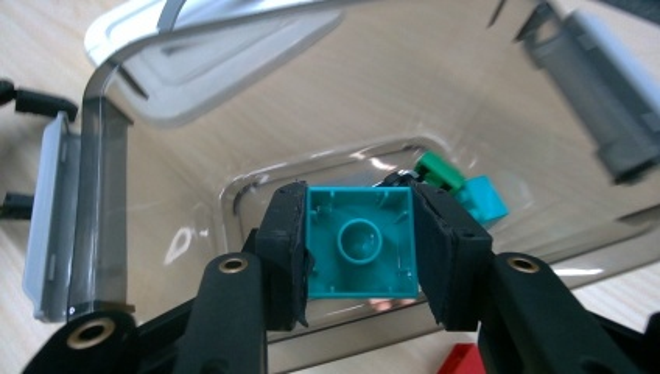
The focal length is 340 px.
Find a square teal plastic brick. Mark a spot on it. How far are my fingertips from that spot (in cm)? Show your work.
Where the fingertips would meet: at (355, 212), depth: about 11.2 cm
Square teal plastic brick: at (360, 232), depth: about 9.7 cm
Ahead = object depth - fingertip depth = 9.7 - 11.2 = -1.5 cm
Right of the fingertips: about 0.0 cm
Down from the fingertips: about 0.5 cm
Straight-line distance = sqrt(ahead^2 + right^2 + down^2) = sqrt((-1.5)^2 + 0.0^2 + 0.5^2) = 1.6 cm
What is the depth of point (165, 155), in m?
0.21
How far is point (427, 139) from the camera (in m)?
0.29
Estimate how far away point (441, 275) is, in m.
0.08
